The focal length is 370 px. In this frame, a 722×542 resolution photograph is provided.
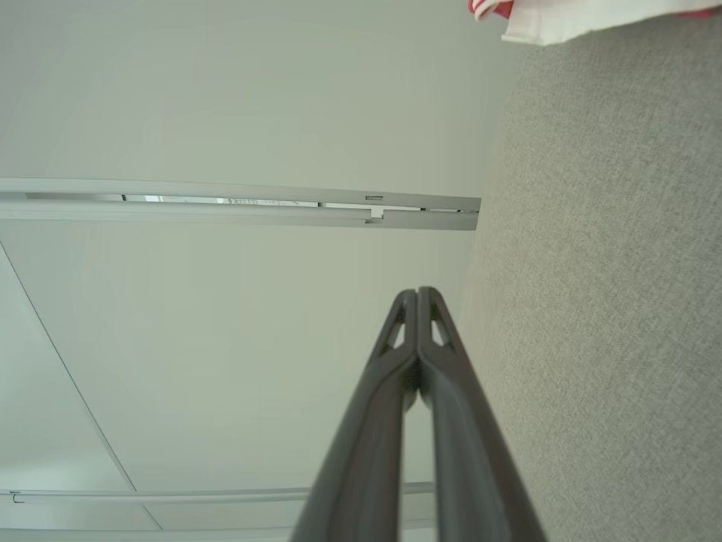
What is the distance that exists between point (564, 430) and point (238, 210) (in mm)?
654

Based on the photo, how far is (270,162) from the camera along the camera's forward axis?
0.689 metres

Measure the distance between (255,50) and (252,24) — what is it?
0.035 metres

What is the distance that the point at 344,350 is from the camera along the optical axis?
0.892 metres

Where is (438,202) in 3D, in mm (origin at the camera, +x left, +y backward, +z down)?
(-155, -727, -136)

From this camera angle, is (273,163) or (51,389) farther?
(51,389)

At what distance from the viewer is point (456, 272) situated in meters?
0.804

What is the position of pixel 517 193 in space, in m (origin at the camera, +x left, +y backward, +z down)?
(-0.135, -0.306, -0.067)

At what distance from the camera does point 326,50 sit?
0.599 metres

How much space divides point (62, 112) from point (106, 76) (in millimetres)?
102

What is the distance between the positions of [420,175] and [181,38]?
443 millimetres

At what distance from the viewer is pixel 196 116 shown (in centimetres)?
65.1

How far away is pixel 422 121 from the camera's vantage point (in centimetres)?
65.9

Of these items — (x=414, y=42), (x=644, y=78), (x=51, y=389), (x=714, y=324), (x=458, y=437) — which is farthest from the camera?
(x=51, y=389)

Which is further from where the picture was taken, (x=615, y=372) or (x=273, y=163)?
(x=273, y=163)

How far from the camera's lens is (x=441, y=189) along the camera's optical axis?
28.30 inches

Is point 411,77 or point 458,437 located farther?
point 411,77

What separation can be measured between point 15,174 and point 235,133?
15.60 inches

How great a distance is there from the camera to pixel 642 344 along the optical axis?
15.6 centimetres

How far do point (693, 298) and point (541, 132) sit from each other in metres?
0.176

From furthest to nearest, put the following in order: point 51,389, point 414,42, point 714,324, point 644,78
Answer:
point 51,389, point 414,42, point 644,78, point 714,324

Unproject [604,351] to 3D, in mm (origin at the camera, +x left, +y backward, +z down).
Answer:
(-129, -182, 43)

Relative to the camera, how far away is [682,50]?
0.449 feet
